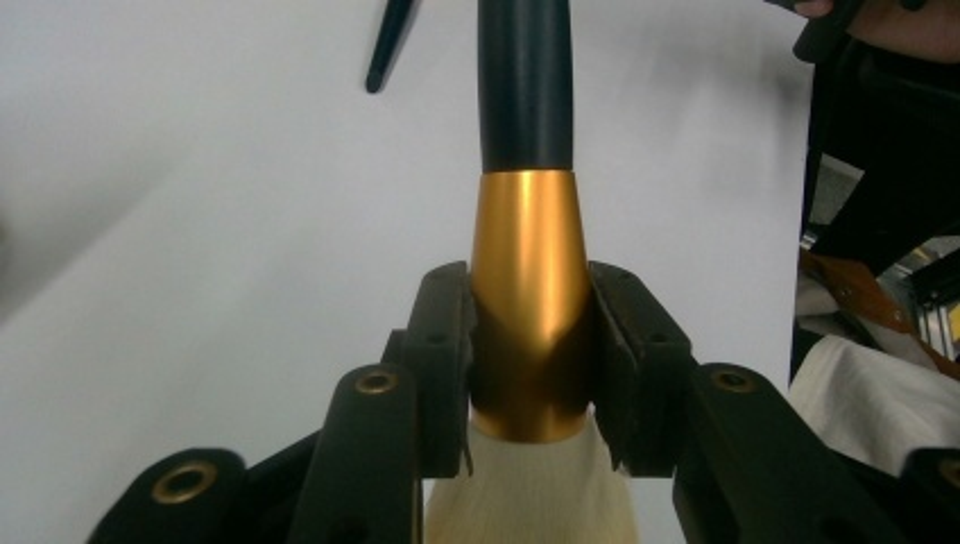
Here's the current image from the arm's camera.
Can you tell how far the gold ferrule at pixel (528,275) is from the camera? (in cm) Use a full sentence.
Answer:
The gold ferrule at pixel (528,275) appears at a camera distance of 7.4 cm.
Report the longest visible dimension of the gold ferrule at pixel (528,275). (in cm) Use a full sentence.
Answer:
The longest measurement of the gold ferrule at pixel (528,275) is around 4.2 cm.
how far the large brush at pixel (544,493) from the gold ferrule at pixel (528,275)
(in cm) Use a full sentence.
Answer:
The actual distance between the large brush at pixel (544,493) and the gold ferrule at pixel (528,275) is close to 3.3 cm.
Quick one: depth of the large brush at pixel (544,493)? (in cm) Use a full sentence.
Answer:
The estimated depth of the large brush at pixel (544,493) from the camera is 7.4 cm.
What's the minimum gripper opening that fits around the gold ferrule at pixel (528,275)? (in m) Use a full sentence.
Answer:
Edge to edge, the gold ferrule at pixel (528,275) spans 0.018 m.
